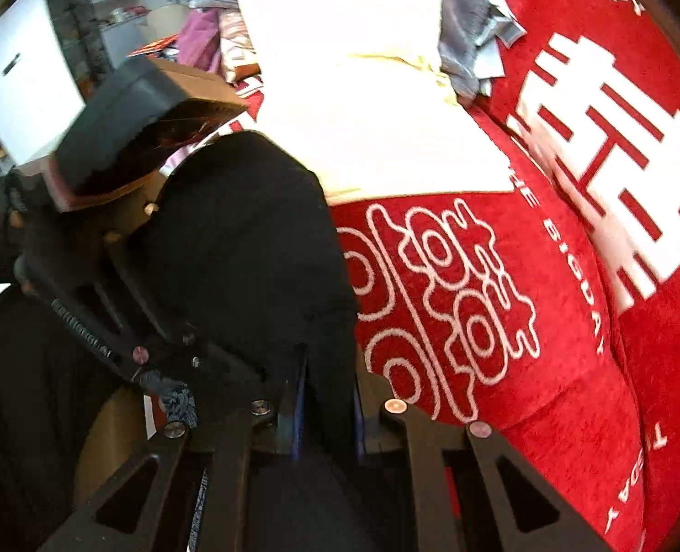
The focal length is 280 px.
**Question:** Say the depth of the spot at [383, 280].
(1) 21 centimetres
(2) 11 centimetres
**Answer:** 1

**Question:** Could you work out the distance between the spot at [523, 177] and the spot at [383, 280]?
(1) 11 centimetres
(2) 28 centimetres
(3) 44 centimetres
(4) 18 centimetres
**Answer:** 2

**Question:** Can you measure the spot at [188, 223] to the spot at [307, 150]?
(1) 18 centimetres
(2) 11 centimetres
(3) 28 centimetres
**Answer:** 1

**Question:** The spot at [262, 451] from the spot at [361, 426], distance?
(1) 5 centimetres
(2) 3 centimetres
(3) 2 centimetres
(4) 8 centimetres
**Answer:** 2

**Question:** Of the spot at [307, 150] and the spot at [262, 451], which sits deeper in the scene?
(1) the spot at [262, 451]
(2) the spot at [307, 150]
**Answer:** 2

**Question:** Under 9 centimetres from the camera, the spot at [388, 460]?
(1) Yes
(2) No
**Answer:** 1

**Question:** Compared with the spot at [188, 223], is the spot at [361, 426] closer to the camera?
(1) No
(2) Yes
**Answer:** 2

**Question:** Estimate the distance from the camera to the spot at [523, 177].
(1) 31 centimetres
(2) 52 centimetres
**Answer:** 1

